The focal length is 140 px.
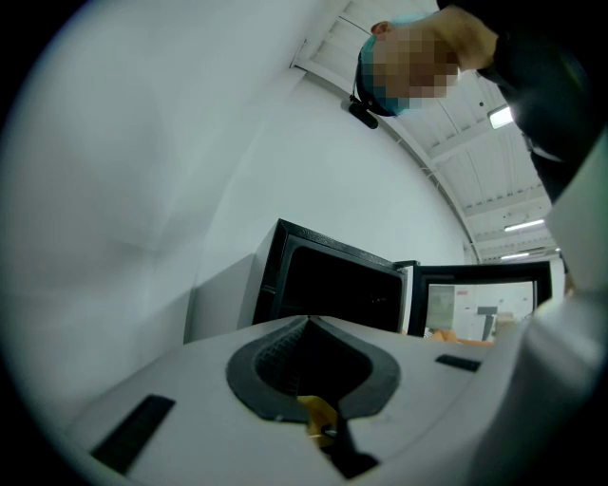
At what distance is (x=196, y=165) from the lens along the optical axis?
0.44 metres

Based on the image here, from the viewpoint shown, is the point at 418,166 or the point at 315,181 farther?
the point at 418,166

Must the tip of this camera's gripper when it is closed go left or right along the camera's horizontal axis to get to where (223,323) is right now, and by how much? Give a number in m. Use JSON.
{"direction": "left", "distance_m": 0.284}

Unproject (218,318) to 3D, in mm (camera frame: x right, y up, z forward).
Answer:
(-294, -257, 411)

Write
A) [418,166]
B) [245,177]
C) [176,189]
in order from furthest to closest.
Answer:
[418,166], [245,177], [176,189]

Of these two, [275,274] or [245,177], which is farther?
[245,177]

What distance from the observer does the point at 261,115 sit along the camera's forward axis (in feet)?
2.04

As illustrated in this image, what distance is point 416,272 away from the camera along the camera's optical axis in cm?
31.1

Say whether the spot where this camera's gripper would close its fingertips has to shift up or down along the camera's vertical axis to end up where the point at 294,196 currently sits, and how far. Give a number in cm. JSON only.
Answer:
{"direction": "up", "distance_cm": 26.7}

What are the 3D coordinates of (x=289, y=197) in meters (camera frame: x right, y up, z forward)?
(-0.068, 0.201, 0.618)

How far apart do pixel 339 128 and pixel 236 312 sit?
1.36 meters

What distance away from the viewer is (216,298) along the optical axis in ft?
1.39

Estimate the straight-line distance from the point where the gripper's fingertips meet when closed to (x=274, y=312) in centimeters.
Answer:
9.4

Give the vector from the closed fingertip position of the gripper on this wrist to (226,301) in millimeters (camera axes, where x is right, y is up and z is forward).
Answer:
(-275, -147, 326)

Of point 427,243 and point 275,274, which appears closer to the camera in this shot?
point 275,274

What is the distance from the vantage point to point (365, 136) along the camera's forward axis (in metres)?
1.12

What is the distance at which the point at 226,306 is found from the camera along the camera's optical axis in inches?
17.02

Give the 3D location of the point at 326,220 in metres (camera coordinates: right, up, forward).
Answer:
(0.105, 0.108, 0.680)

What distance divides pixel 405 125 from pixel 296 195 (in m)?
2.27

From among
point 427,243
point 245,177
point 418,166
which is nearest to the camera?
point 245,177

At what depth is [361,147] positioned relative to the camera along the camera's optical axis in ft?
3.33

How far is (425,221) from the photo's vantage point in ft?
4.27

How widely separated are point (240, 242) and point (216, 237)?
9.0 centimetres

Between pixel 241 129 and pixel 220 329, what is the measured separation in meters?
0.86

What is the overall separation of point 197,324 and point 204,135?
29.98 inches

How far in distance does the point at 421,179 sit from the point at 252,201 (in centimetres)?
226.6

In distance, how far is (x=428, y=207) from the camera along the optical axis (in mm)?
1484
